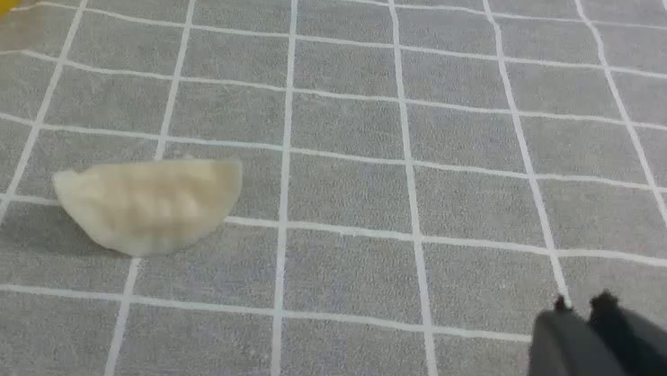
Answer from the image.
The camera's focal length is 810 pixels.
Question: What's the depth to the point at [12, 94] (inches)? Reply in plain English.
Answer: I'd say 12.2 in.

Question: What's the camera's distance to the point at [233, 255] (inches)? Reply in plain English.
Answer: The camera is 10.7 in from the point at [233, 255].

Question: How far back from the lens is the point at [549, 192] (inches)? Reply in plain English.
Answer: That's 12.5 in.

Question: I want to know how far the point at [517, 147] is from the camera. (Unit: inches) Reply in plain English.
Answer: 13.2 in or so.

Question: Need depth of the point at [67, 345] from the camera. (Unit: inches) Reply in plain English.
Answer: Roughly 9.3 in.

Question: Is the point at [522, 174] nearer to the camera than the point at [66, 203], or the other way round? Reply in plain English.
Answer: The point at [66, 203] is in front.

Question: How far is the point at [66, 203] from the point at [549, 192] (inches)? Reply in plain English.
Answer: About 7.0 in, straight-line.

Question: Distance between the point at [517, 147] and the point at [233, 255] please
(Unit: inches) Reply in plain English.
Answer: Around 5.1 in, point to point.

